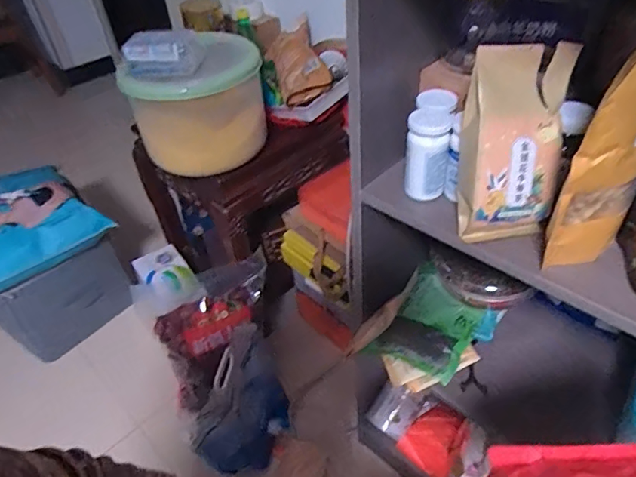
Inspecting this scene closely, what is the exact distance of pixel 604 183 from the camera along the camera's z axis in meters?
0.442

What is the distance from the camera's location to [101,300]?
4.536 feet

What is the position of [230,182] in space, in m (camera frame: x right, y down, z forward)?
(-0.196, -0.126, 1.075)

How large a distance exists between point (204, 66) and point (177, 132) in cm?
35.6

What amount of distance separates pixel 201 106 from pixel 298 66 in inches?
10.61

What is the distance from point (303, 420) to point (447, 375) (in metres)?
0.567

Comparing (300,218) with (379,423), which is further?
(300,218)

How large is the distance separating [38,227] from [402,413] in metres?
0.978

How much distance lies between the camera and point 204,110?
1.212m

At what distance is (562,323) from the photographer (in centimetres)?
81.6

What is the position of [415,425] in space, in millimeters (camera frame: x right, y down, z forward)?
(211, 404, 1027)

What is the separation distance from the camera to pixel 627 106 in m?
0.387

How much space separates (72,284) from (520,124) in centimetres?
118.5

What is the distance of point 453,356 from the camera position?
2.444 ft

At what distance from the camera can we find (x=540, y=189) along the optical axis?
20.11 inches

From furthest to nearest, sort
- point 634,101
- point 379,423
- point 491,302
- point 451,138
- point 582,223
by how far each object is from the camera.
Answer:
point 379,423 > point 491,302 > point 451,138 > point 582,223 > point 634,101

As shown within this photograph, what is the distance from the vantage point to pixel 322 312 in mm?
1365

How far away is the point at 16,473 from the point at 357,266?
52.3cm

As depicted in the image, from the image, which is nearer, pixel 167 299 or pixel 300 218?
pixel 167 299

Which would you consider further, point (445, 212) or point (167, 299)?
point (167, 299)

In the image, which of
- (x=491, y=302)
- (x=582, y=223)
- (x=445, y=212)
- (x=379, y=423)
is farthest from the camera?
(x=379, y=423)

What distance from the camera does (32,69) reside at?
2419 millimetres

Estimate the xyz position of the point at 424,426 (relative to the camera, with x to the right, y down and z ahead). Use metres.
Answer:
(0.230, 0.406, 1.021)
